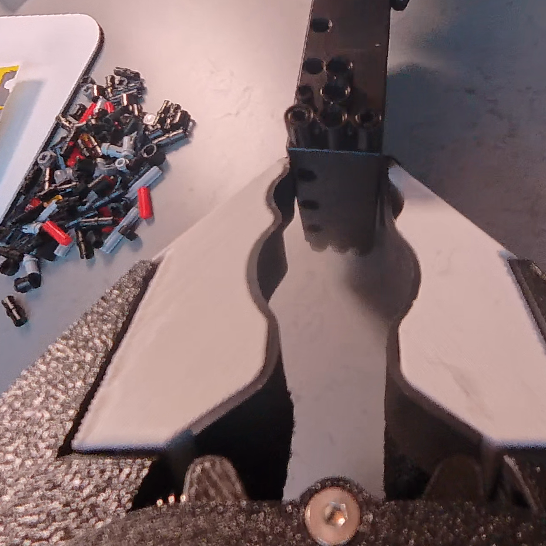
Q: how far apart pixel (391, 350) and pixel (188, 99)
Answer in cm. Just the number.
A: 20.4
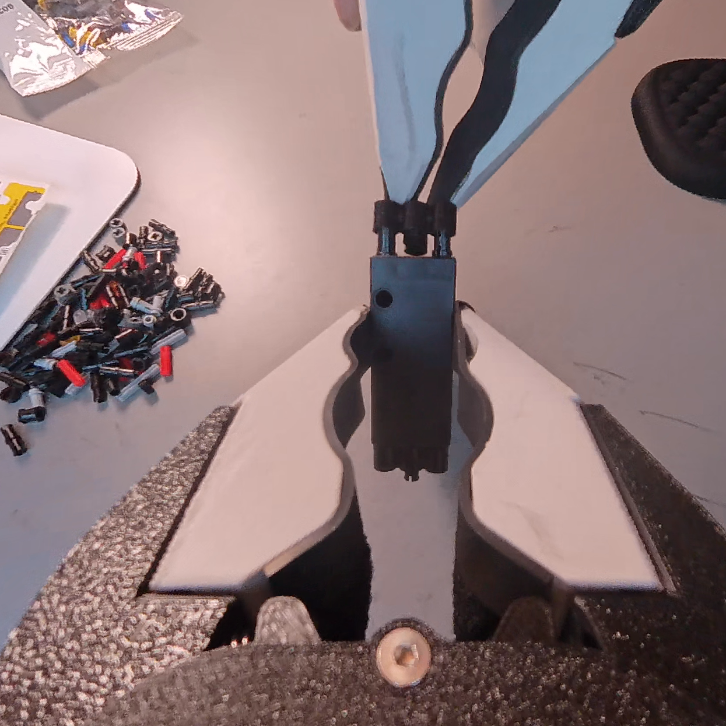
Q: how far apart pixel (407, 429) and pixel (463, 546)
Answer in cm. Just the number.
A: 6.1
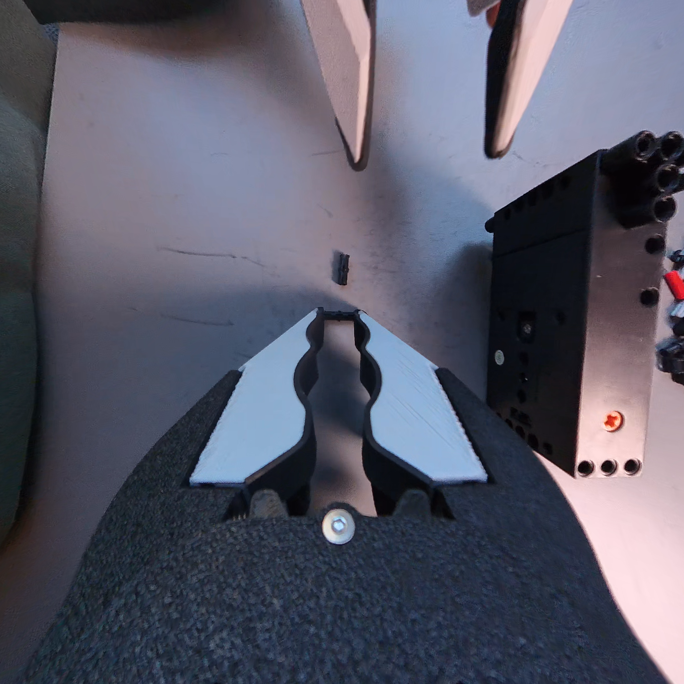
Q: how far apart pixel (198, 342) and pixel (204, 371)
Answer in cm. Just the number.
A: 1.6
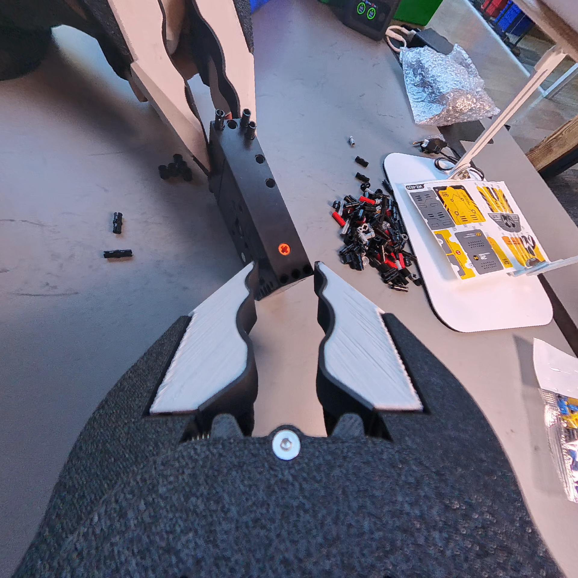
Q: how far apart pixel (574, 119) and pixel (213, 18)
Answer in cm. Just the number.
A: 270.9
